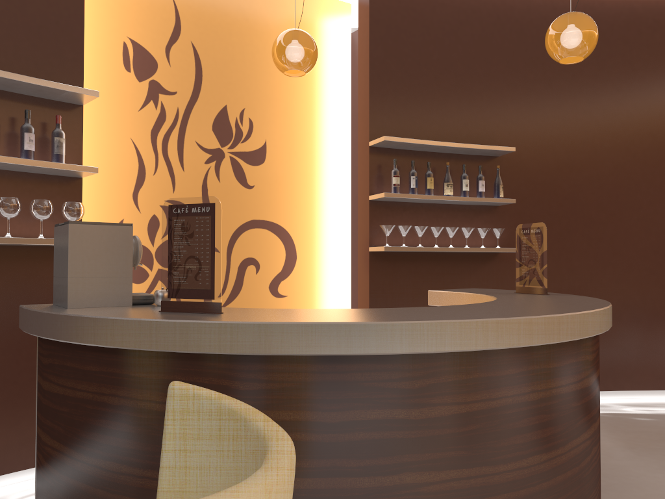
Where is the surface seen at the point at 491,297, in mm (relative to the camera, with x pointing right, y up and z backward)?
(866, -259, -3128)

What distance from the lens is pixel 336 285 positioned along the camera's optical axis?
5442 millimetres

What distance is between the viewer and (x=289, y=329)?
173 cm

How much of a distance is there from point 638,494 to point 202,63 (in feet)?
14.1

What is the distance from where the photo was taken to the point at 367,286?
4.73 meters

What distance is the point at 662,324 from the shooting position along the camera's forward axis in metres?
5.38

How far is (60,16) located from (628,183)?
487 cm

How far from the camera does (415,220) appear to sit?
490cm

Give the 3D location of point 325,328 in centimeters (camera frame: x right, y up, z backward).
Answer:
(-2, -24, -173)

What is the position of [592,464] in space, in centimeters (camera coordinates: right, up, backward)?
(105, -87, -234)

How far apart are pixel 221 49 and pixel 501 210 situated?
2815 mm

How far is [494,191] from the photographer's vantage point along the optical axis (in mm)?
5019

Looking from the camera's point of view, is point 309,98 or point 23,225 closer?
point 23,225

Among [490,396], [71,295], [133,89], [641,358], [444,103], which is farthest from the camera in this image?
[641,358]

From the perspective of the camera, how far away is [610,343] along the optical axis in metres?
5.34

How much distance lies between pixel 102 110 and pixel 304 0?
7.09 ft

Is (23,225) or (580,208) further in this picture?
(580,208)

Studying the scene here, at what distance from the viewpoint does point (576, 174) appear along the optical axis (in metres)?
5.34

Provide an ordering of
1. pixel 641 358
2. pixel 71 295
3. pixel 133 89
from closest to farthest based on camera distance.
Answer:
pixel 71 295
pixel 133 89
pixel 641 358

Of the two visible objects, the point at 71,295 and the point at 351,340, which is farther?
the point at 71,295

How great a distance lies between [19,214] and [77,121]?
26.3 inches

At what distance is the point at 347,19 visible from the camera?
557 cm

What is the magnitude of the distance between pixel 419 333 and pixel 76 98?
2651mm
